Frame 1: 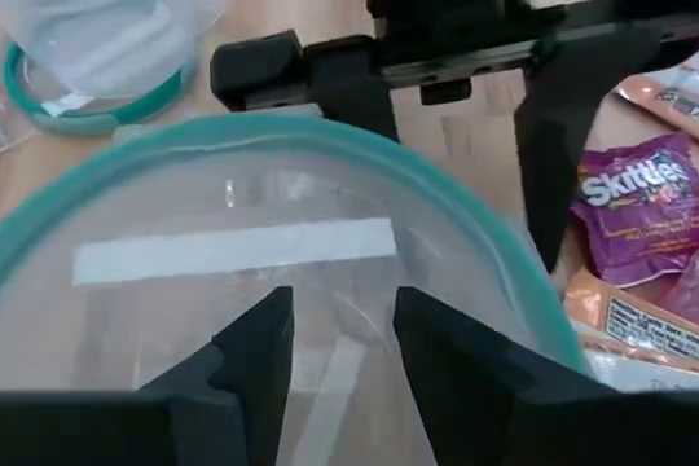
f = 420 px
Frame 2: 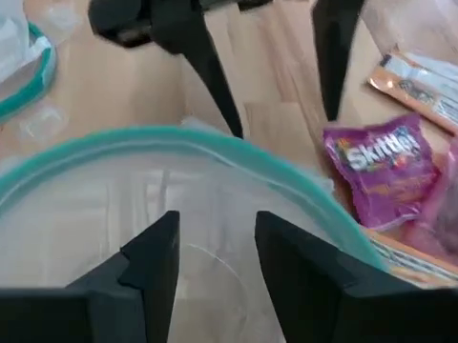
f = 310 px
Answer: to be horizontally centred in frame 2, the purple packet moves left.
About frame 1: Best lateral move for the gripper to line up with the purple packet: right.
